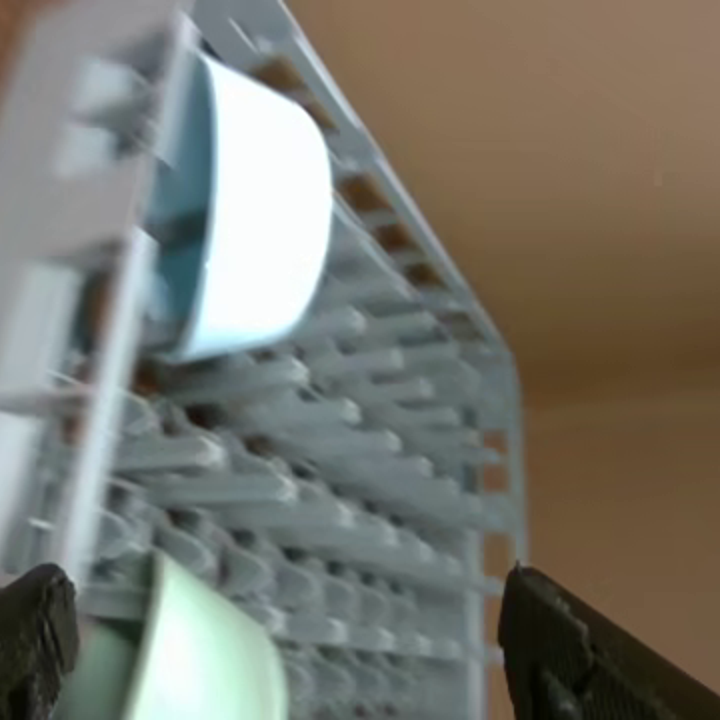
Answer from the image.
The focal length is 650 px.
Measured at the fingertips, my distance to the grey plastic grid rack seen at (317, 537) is 11.9 inches.
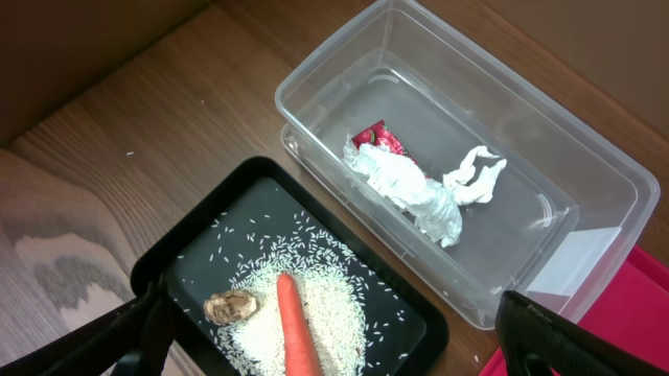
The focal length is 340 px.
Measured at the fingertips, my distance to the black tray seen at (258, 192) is 12.2 inches.
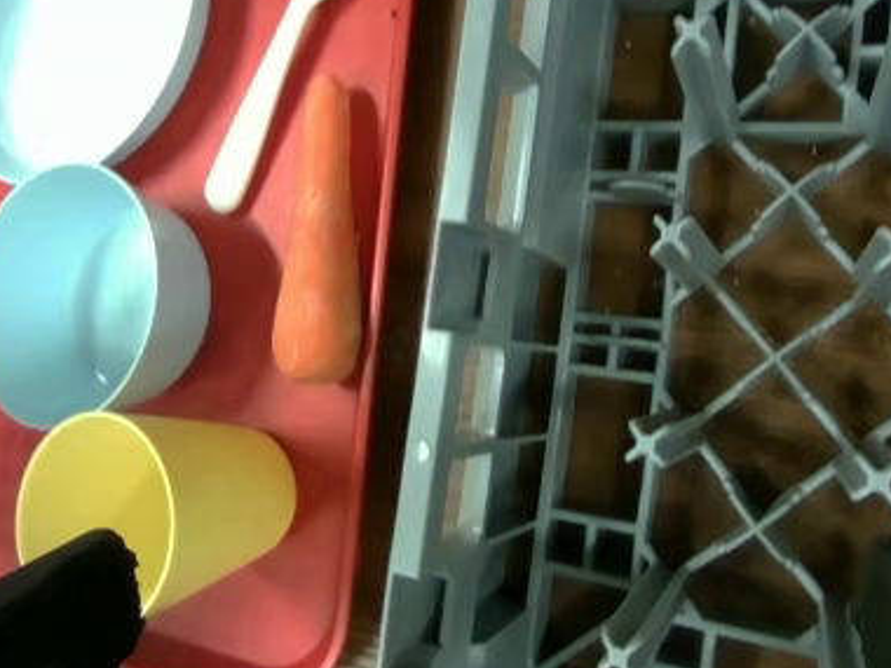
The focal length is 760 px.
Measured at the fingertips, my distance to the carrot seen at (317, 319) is 8.4 inches.
